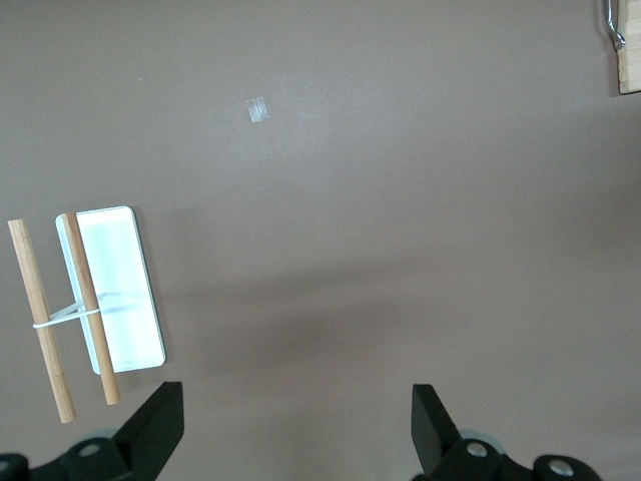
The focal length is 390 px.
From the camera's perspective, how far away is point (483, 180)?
1.807 feet

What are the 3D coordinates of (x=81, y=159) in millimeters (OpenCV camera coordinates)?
(-333, -117, 530)

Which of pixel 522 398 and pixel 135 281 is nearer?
pixel 135 281

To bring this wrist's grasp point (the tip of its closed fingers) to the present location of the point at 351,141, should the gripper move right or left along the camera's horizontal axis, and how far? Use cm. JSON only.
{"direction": "right", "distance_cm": 4.8}

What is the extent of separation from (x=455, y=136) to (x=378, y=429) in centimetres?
45.6

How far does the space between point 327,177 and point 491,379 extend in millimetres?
399

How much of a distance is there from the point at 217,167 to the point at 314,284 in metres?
0.21

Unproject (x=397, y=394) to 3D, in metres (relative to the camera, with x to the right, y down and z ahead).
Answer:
(0.113, 0.231, 0.597)

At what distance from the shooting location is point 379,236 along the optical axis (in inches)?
22.00

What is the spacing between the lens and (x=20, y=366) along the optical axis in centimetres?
57.1

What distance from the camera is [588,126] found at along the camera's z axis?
0.54 meters

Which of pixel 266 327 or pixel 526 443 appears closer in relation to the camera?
pixel 266 327

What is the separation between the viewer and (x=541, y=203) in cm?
55.9

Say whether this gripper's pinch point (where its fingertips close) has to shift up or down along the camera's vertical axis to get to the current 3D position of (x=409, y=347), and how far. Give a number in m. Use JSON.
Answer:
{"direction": "down", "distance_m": 0.093}

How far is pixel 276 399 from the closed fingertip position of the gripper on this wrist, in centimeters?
46.6

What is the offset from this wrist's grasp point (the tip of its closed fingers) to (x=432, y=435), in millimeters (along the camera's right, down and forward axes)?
(44, -3, -44)

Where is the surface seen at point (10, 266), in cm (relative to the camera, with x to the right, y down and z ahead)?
(-44.7, 3.0, 54.8)

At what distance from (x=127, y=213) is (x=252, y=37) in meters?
0.30

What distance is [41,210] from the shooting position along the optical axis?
53.8 cm

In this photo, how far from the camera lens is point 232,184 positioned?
54.1cm

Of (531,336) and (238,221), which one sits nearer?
(238,221)

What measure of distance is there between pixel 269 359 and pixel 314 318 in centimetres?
9.3

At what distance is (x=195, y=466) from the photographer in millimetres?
606

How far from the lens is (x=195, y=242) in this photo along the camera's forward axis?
1.810 ft

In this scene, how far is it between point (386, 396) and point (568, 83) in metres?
0.52
